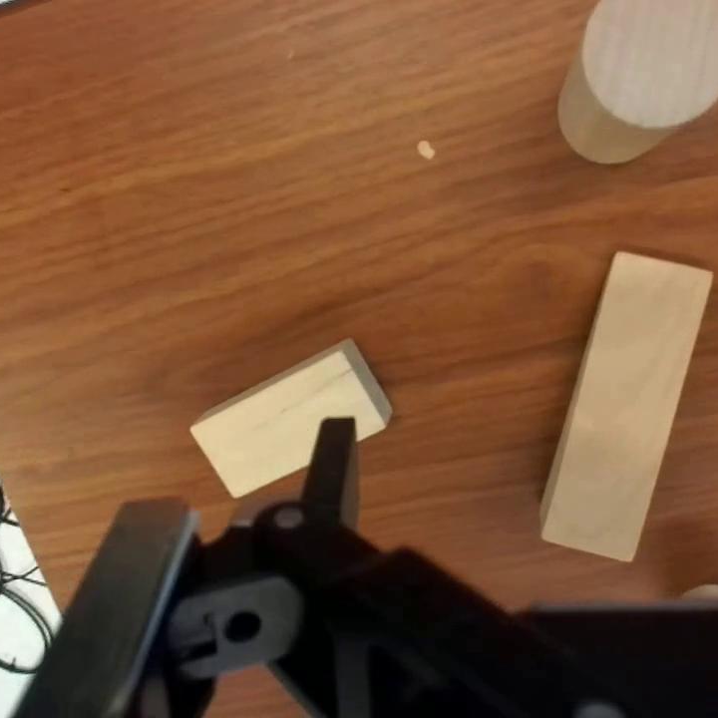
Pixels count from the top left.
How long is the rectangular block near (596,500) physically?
98 mm
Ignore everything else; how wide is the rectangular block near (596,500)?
32 mm
